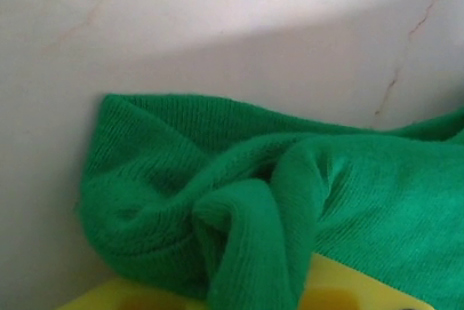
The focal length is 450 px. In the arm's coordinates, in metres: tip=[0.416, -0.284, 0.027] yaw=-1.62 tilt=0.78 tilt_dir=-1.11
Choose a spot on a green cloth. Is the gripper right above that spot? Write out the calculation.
Green cloth: pixel (214, 196)
Where the gripper would land: (224, 256)
Error right in the picture ≈ -0.019 m
Error up in the picture ≈ 0.022 m
Picture right, in the arm's axes = (cos(yaw), sin(yaw)) = (cos(-1.62), sin(-1.62)) = (-0.049, -0.999)
Picture up, in the arm's axes = (-sin(yaw), cos(yaw)) = (0.999, -0.049)
Move = error right × picture right + error up × picture up = -0.019 × (-0.049, -0.999) + 0.022 × (0.999, -0.049) = (0.023, 0.018) m
Goal = tip + move = (0.416, -0.284) + (0.023, 0.018) = (0.439, -0.266) m
Length of the move = √(0.023² + 0.018²) = 0.029 m
Lined up (within 0.02 m)? 0.029 ≥ 0.02, so no
